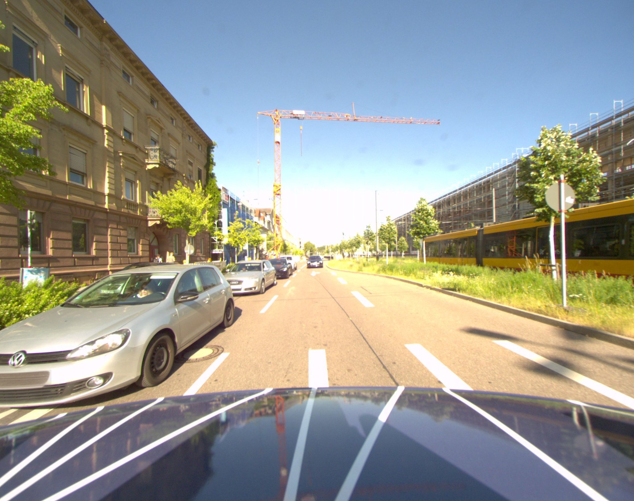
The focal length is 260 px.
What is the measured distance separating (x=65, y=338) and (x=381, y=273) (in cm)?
1614

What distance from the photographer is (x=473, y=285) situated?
396 inches

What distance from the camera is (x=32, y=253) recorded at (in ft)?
36.5

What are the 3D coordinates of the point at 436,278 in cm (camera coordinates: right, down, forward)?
(518, 124, 1109)

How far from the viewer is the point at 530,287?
308 inches

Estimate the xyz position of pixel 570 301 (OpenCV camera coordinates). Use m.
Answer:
(6.21, 1.25, 6.30)

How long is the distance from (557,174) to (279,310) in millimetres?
9947

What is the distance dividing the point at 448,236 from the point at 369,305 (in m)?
17.6

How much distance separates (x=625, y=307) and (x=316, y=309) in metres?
7.88

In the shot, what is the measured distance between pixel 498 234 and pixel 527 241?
6.93 feet

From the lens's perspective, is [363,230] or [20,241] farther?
[363,230]

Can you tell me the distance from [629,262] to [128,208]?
80.9ft

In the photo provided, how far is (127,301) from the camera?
4.59 m

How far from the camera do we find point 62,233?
40.3 ft

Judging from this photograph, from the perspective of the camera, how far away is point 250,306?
8654 mm

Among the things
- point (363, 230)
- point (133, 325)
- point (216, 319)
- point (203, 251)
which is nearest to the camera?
point (133, 325)

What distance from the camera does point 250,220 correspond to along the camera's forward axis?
35726 mm

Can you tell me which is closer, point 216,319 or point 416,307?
point 216,319

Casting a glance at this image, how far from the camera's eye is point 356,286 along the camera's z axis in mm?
12809

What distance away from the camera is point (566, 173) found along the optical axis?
8.50 meters

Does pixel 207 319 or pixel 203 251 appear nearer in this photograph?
pixel 207 319

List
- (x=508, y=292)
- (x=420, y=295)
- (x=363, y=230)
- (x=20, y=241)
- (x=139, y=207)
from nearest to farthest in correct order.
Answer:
(x=508, y=292)
(x=420, y=295)
(x=20, y=241)
(x=139, y=207)
(x=363, y=230)

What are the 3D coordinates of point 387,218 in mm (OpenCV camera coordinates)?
(7757, -3464, 28436)
